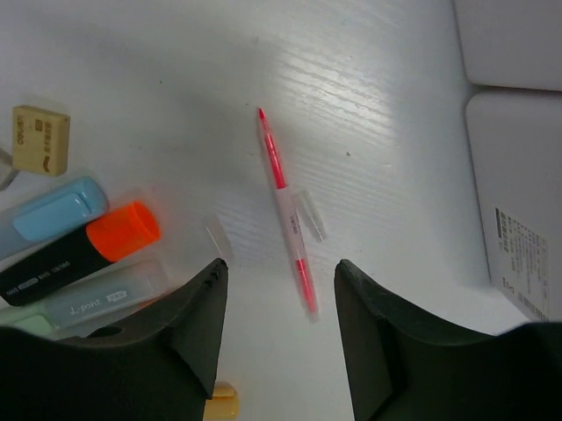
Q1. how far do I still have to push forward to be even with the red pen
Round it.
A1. 6 cm.

